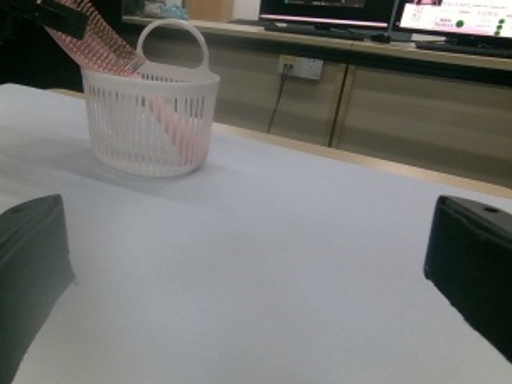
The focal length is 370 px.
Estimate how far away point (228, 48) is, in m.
1.528
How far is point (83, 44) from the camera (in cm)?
34.0
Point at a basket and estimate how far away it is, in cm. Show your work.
Location: (150, 110)
Edges: (88, 107), (217, 91)
Apparent span = √((217 − 88)² + (107 − 91)²) = 130 px
True span ≈ 12.3 cm
Depth = focal length × true span ÷ apparent span = 370 × 12.3 ÷ 130 = 35.0 cm
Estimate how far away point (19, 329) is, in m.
0.065
